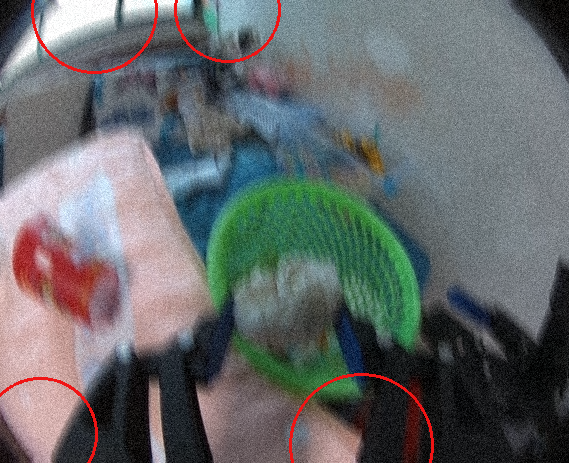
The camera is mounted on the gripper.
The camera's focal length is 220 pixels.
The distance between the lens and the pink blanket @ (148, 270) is 0.18 metres.
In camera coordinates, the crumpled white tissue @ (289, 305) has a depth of 0.10 metres.
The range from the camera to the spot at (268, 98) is 0.82 metres.
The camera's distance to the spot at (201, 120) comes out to 0.80 metres.
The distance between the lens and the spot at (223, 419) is 0.13 metres.
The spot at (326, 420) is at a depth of 0.14 metres.
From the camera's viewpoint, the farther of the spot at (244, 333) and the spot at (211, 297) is the spot at (211, 297).
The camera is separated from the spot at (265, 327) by 0.10 metres.
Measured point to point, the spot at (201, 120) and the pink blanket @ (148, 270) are 0.86 metres apart.
